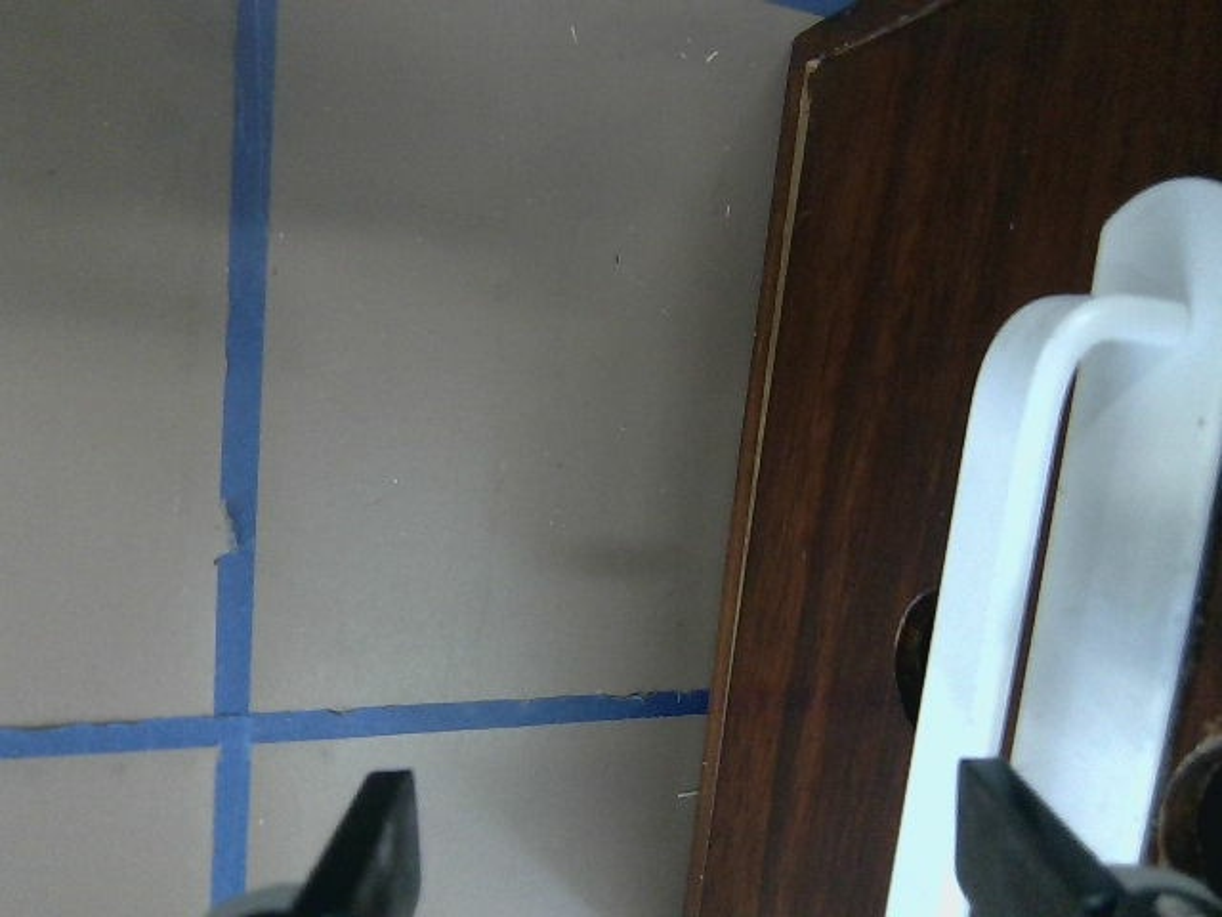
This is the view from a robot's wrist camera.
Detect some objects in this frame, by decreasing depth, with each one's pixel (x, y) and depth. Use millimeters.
- brown wooden door: [946, 169], 220 mm
- white door handle: [1138, 480], 152 mm

